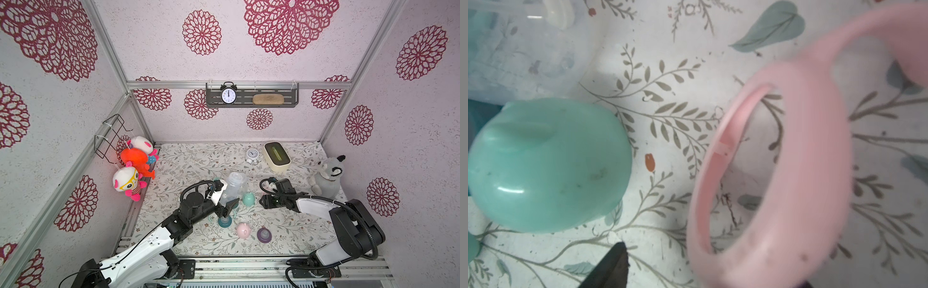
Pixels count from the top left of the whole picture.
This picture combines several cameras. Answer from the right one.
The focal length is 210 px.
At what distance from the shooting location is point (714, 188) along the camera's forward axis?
0.350 ft

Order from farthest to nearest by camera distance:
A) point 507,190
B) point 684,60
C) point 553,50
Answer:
point 553,50 → point 684,60 → point 507,190

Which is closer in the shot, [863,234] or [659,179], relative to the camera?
[863,234]

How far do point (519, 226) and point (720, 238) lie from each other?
0.307ft

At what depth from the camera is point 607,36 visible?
0.427ft

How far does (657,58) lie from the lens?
0.120 m

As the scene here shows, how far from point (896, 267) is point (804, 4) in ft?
0.362

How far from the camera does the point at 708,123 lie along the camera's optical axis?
0.110 metres

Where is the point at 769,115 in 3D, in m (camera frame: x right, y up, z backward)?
(0.034, 0.013, -0.101)

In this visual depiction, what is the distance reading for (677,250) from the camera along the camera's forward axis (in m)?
0.114

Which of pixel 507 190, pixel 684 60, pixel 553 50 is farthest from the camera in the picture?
pixel 553 50

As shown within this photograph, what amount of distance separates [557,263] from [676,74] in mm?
135

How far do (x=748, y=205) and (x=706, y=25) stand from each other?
0.291ft

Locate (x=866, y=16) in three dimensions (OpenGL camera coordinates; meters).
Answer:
(0.066, 0.046, -0.082)

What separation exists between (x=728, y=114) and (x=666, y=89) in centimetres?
3.8

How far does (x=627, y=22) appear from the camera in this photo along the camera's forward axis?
0.414ft

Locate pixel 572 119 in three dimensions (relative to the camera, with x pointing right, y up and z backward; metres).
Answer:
(-0.060, 0.011, -0.099)

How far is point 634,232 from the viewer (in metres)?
0.122

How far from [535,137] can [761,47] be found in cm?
10.7

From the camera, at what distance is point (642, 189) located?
0.397 feet

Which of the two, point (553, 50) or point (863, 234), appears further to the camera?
point (553, 50)

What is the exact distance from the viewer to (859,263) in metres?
0.091

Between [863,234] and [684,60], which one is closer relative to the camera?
[863,234]
